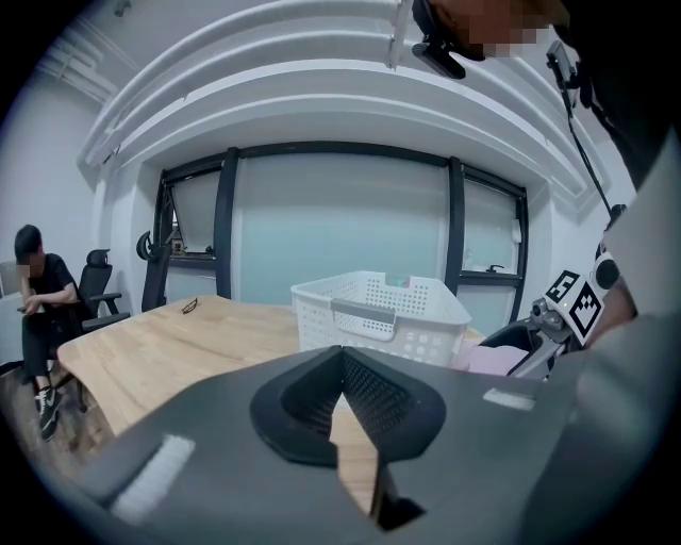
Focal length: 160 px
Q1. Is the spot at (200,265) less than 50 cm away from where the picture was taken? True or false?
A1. false

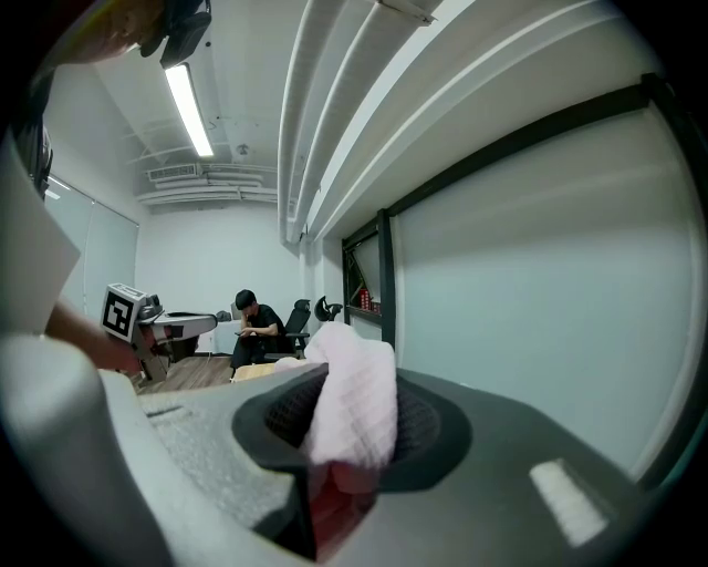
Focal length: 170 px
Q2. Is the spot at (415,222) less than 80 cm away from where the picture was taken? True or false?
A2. false

